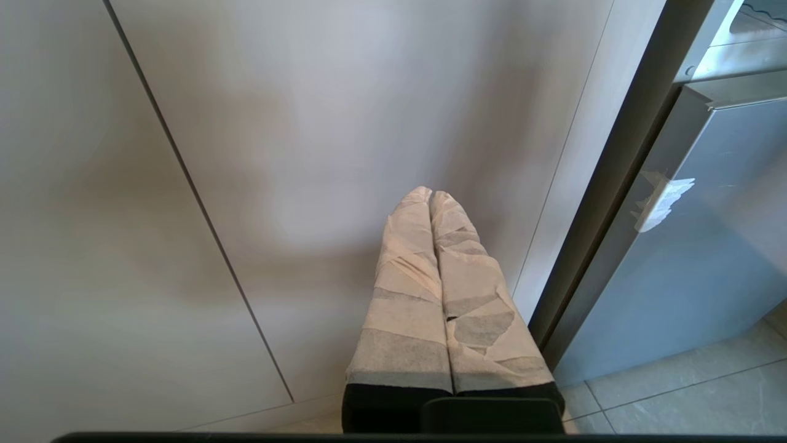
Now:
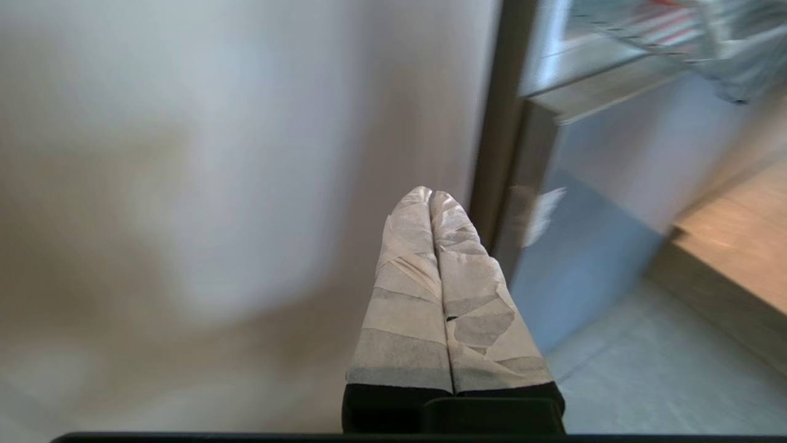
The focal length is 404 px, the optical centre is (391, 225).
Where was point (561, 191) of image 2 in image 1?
[690, 182]
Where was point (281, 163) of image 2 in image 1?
[454, 98]
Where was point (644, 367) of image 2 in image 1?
[742, 416]
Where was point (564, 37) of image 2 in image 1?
[739, 29]
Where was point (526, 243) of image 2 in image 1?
[643, 229]
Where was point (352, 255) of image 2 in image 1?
[480, 199]
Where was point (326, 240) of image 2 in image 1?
[465, 177]
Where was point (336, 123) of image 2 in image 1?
[505, 73]
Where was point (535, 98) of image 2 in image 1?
[692, 84]
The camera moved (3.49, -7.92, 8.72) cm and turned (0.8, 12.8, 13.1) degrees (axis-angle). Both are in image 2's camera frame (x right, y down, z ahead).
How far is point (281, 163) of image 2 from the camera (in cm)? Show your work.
In image 1: (454, 98)
Lens distortion: small
Without the rotation = (454, 98) rotated by (-0.8, -12.8, -13.1) degrees = (334, 104)
Disparity in y = 104 − 163 = -59 px
Pixels from centre = 104 − 225 = -121 px
Depth = (focal length × move down − pixels from centre × move ahead) ÷ disparity = (404 × (-7.92) − (-121) × 8.72) ÷ (-59) = (-3199.68 − (-1055.12)) ÷ (-59) = -2144.56 ÷ (-59) = 36.3 cm
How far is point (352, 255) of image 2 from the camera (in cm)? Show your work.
In image 1: (480, 199)
Lens distortion: small
Without the rotation = (480, 199) rotated by (-0.8, -12.8, -13.1) degrees = (382, 196)
Disparity in y = 196 − 255 = -59 px
Pixels from centre = 196 − 225 = -29 px
Depth = (focal length × move down − pixels from centre × move ahead) ÷ disparity = (404 × (-7.92) − (-29) × 8.72) ÷ (-59) = (-3199.68 − (-252.88)) ÷ (-59) = -2946.8 ÷ (-59) = 49.9 cm
